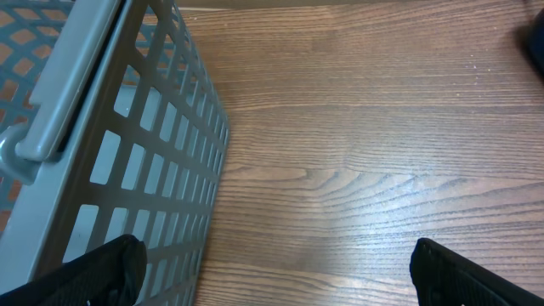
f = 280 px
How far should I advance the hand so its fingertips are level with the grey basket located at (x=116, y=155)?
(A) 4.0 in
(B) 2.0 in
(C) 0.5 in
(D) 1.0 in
(B) 2.0 in
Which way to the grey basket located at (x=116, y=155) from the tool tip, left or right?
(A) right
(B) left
(B) left
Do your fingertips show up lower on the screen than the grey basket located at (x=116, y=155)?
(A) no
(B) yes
(B) yes
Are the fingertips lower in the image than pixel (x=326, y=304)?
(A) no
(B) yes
(A) no
